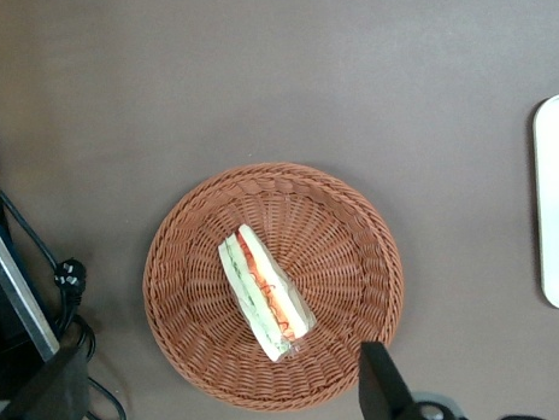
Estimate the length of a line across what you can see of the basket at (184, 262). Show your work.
Physical size ~ 29.1 cm
Edges: (190, 381), (354, 189)
Size in the image = sqrt((354 - 190)**2 + (381 - 189)**2) = 253 px
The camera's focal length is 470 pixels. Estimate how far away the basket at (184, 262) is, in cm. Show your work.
Distance = focal length * physical size / size in the image = 470 * 29.1 / 253 = 54.1 cm
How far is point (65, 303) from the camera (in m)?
0.561
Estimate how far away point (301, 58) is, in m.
0.540
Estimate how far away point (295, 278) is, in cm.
56.3
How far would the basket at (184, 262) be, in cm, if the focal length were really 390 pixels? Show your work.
Distance = focal length * physical size / size in the image = 390 * 29.1 / 253 = 44.9 cm
